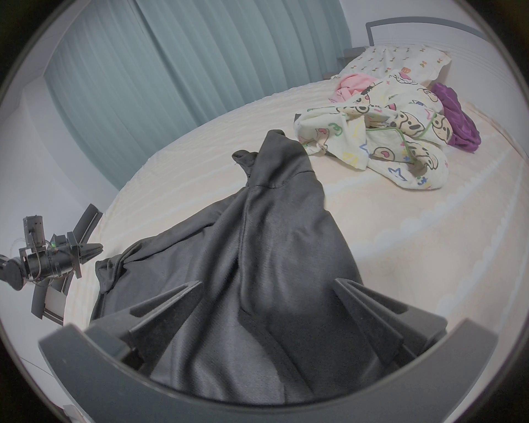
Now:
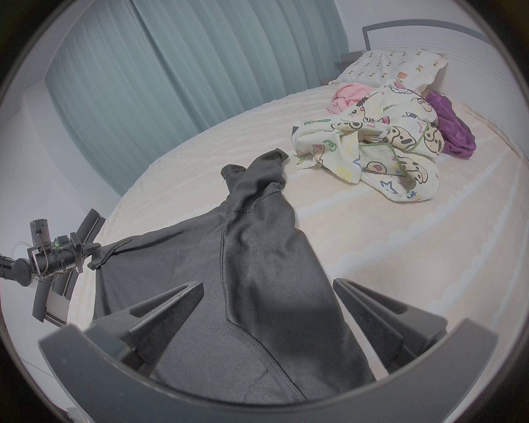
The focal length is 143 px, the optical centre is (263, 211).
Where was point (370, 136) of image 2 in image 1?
[376, 122]
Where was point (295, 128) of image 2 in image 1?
[298, 115]
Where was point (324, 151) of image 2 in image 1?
[328, 136]
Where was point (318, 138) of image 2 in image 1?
[323, 121]
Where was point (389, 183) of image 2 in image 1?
[398, 170]
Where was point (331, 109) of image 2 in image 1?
[334, 98]
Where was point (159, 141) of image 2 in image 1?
[158, 135]
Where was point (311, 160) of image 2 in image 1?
[314, 147]
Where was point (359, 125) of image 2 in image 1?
[366, 109]
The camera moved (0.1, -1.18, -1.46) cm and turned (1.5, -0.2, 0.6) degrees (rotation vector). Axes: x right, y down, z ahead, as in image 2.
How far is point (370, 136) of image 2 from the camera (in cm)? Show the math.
Match in image 1: (376, 122)
Lens distortion: too large to triangulate
Depth ≈ 14.8 cm
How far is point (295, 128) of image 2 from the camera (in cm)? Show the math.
Match in image 1: (298, 115)
Lens distortion: too large to triangulate
Depth ≈ 25.7 cm
